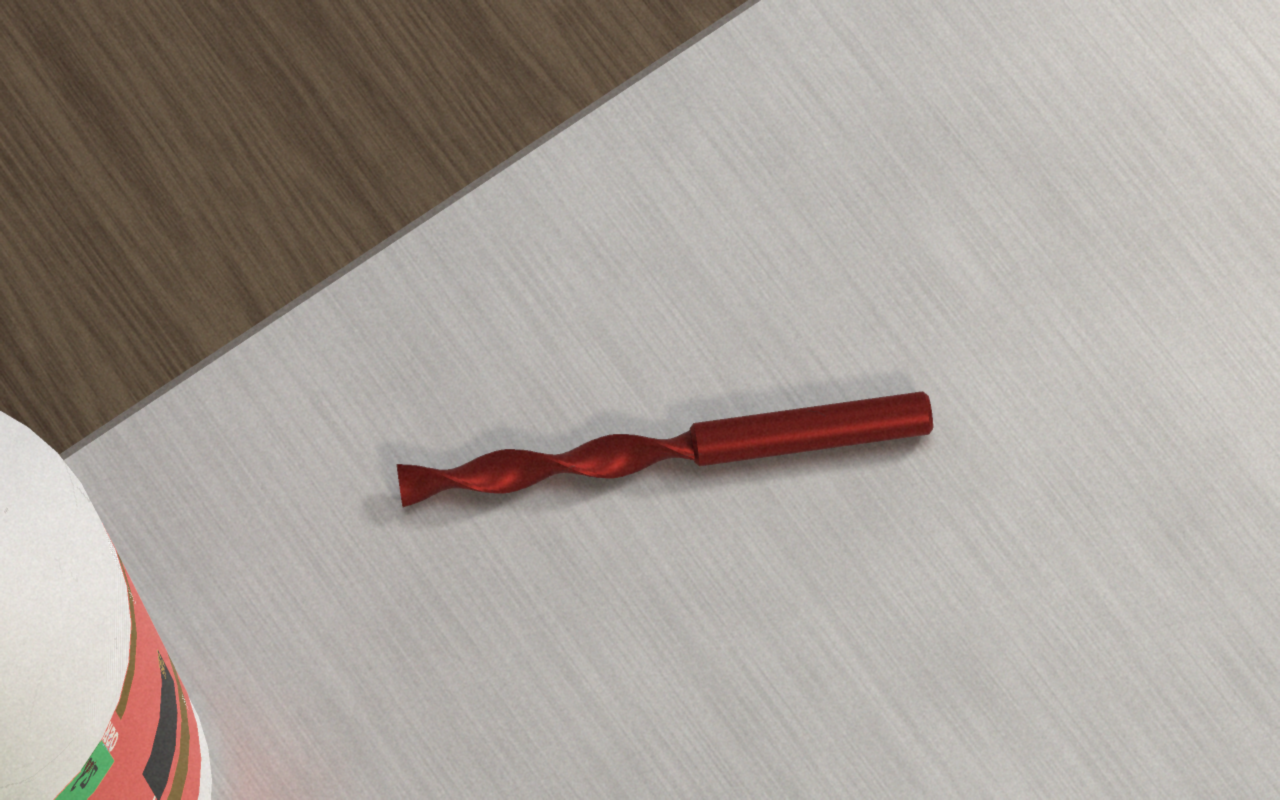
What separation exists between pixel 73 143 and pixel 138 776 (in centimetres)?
86.9

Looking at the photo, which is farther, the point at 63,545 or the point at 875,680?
the point at 875,680

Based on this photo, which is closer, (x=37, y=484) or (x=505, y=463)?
(x=37, y=484)

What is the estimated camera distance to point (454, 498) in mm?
639

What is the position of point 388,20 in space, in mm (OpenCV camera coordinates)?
(-91, -137, 1419)

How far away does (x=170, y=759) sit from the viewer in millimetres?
578

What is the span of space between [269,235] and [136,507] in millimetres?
760

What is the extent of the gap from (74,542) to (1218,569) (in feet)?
0.673

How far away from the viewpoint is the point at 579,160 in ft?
2.155

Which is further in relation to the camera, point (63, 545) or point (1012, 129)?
point (1012, 129)

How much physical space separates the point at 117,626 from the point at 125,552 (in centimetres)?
11.5

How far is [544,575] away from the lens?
2.081ft

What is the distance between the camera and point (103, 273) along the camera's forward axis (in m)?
1.390

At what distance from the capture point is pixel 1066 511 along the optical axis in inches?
25.06

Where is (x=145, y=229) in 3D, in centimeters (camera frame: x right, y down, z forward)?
(-17.6, -6.1, 139.5)

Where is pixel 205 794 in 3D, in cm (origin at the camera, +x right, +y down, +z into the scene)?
(-6.8, 6.2, 61.7)

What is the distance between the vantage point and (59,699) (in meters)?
0.510

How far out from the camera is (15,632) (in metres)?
0.502

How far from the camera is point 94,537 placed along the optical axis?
519mm

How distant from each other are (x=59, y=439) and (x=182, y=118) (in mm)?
127

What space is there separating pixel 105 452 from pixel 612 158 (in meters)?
0.097
